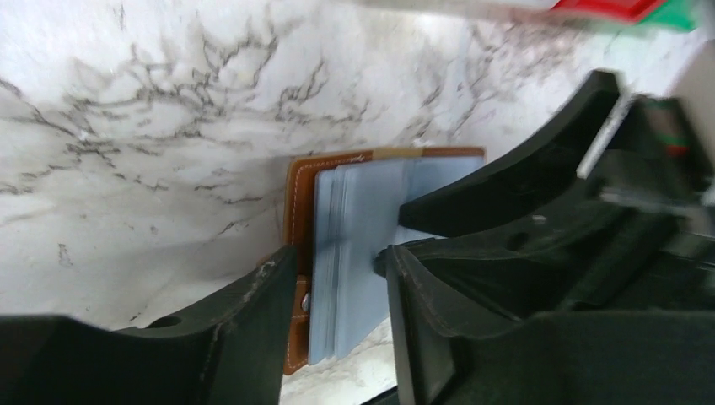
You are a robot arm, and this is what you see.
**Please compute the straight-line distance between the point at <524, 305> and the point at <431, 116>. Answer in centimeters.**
11.9 centimeters

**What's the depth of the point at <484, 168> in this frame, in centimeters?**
18.4 centimeters

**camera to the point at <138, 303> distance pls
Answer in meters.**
0.150 meters

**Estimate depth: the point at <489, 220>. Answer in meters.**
0.193 meters

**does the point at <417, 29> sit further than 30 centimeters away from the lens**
no

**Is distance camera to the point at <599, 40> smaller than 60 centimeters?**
yes

